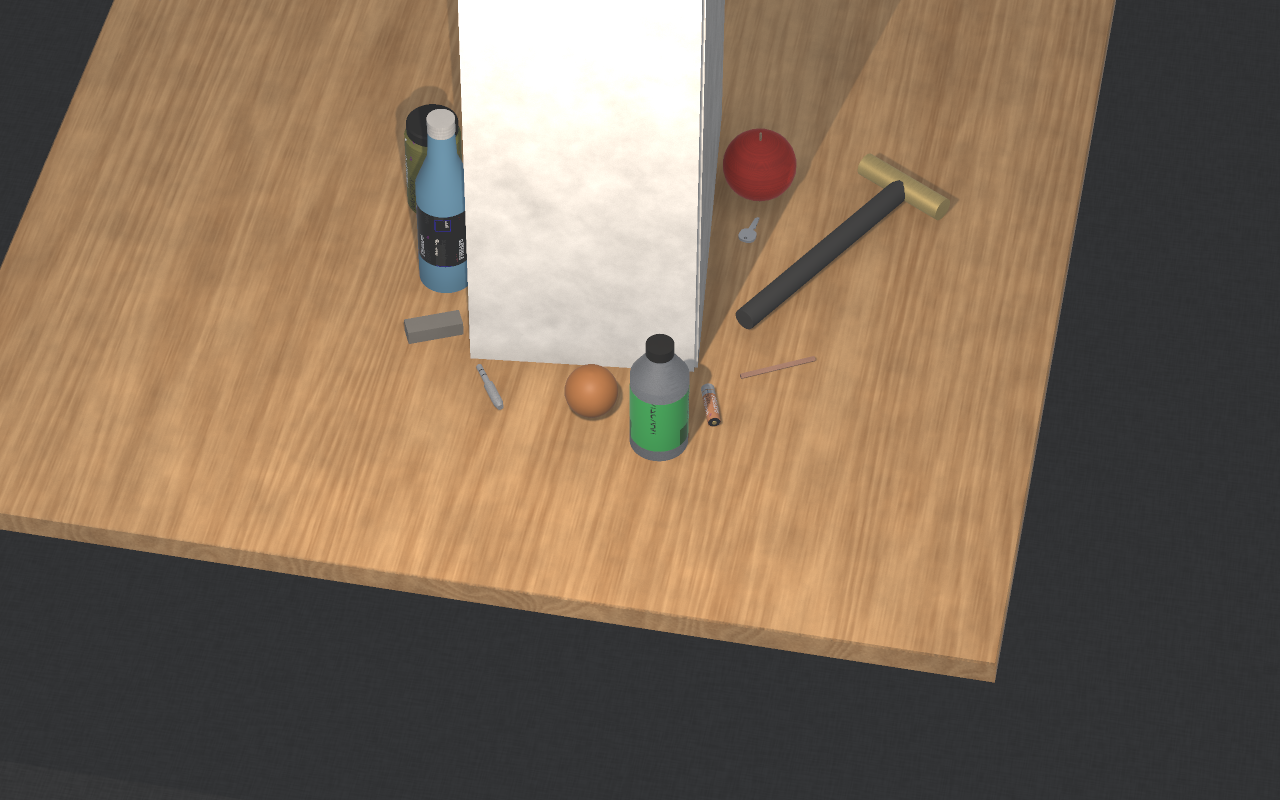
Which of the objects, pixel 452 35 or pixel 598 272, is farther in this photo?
pixel 452 35

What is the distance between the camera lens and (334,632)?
4.996 m

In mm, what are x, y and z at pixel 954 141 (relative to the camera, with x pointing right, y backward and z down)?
(354, -4692, -291)

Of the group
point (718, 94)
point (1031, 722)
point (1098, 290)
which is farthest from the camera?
point (1098, 290)

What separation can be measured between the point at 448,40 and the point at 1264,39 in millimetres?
1424

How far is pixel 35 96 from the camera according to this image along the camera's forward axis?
5636mm

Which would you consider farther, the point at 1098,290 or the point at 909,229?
the point at 1098,290

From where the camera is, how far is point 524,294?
14.371 feet

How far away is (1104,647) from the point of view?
498.7cm

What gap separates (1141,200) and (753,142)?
3.525 ft

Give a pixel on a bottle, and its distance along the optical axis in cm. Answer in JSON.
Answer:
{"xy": [441, 208], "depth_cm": 443.1}

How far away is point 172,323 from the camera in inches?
176.81

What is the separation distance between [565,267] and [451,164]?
0.176 metres

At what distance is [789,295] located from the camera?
4.509 meters

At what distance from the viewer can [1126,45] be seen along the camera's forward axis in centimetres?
571.8

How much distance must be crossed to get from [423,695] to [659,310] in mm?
758

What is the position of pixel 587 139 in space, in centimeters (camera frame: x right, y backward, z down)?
(-5.3, -421.0, -26.3)

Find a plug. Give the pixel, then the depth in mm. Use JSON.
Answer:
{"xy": [490, 388], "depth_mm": 4414}

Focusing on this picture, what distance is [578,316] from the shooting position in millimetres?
4398
